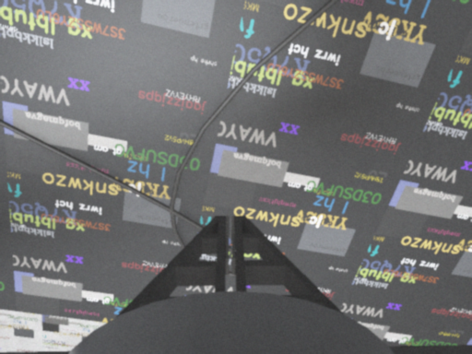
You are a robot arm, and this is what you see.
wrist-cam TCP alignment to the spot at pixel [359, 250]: 12.5 centimetres right and 13.8 centimetres down
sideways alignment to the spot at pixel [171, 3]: 3.9 centimetres left
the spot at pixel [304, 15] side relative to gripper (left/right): right
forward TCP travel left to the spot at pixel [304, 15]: 16.4 centimetres
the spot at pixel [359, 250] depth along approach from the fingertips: 16.3 centimetres
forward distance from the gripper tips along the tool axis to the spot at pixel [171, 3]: 16.3 centimetres
